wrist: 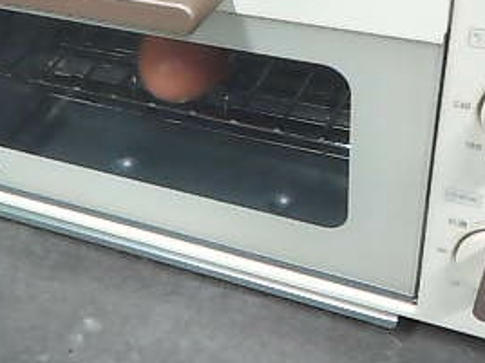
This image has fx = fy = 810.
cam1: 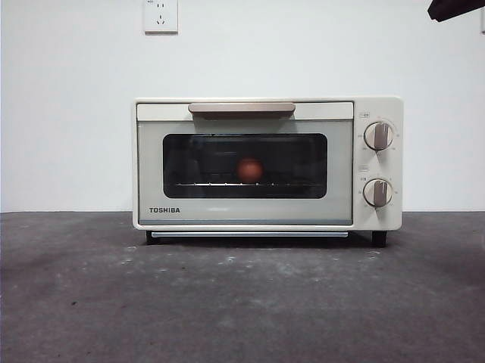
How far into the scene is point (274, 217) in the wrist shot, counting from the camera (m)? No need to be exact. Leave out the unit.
0.38
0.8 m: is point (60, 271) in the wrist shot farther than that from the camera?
No
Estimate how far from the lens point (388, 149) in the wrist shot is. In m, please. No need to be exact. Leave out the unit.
0.32
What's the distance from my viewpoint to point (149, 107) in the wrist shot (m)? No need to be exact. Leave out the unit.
0.51
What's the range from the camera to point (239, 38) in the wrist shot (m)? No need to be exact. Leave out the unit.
0.32
